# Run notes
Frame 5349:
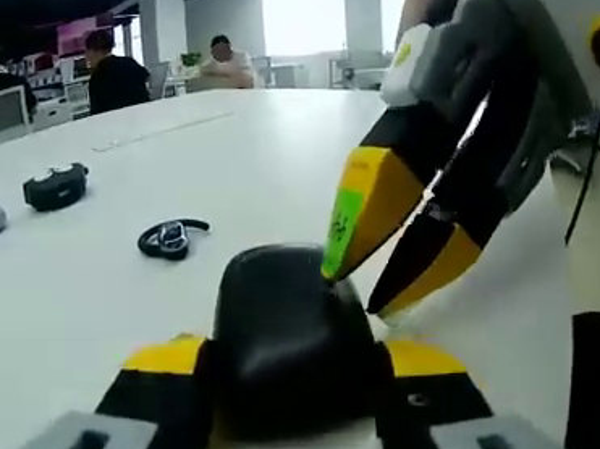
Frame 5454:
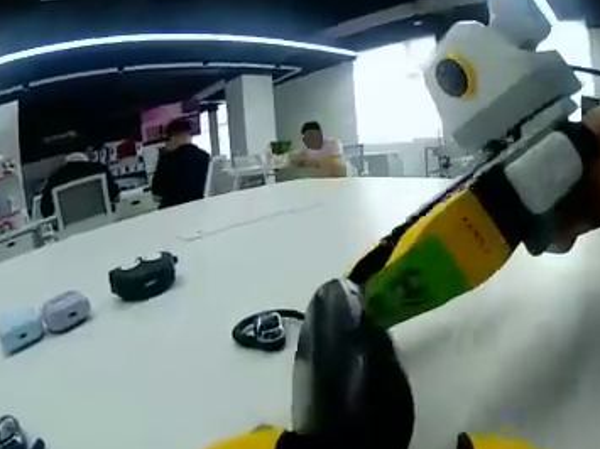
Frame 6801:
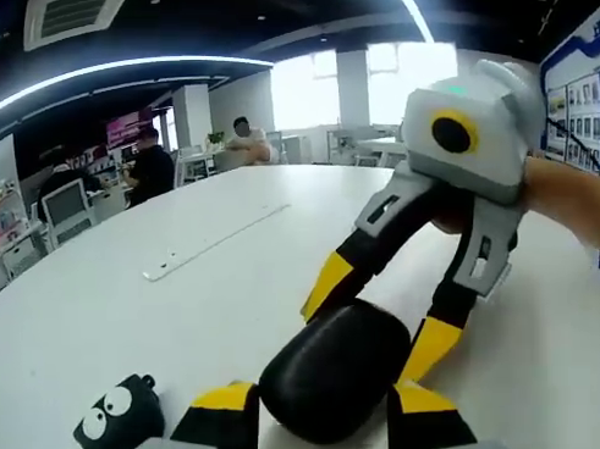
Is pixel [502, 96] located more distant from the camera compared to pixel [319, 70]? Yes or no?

No

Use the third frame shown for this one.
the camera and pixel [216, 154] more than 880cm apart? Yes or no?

No

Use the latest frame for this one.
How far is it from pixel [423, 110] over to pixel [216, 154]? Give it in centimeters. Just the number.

379.4

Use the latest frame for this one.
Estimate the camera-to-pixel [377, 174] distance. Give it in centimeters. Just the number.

69.9

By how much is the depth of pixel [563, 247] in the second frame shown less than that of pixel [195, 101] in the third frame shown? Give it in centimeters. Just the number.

509.2

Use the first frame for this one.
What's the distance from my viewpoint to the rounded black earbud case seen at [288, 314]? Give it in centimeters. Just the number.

10.5

